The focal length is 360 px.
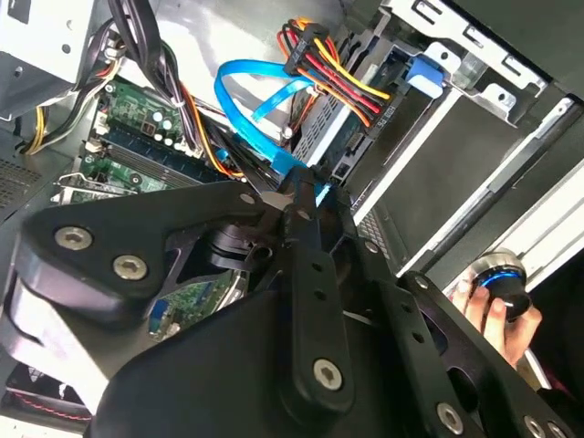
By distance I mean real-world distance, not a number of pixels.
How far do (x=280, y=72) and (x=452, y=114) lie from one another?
145 millimetres

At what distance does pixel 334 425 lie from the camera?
62 millimetres

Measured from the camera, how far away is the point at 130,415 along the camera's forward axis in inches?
1.99

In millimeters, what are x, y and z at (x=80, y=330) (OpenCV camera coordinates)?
(-37, 20, 63)

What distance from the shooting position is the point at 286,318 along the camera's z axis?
2.91 inches

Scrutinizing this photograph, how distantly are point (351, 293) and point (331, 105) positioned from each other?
0.13m

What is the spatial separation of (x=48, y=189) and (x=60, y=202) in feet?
0.06

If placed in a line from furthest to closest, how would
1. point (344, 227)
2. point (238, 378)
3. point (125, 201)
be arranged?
point (344, 227) > point (125, 201) > point (238, 378)

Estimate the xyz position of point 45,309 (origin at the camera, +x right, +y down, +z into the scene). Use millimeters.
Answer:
(-44, 17, 65)

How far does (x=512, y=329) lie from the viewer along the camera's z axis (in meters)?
0.44

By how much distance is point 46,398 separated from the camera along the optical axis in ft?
0.97

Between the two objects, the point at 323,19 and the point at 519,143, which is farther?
the point at 323,19

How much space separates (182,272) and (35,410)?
29.6 cm

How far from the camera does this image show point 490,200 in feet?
0.60

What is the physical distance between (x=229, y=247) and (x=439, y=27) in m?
0.12

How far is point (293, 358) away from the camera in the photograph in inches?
2.46

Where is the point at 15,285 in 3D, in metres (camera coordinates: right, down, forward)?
(-0.051, 0.013, 0.067)

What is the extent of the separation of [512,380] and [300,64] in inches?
5.67

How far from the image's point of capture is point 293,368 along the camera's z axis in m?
0.06

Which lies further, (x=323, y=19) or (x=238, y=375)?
(x=323, y=19)

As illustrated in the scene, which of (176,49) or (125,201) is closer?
(125,201)

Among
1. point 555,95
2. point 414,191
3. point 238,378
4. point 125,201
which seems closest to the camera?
point 238,378

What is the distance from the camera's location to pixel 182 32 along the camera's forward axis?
0.953 ft
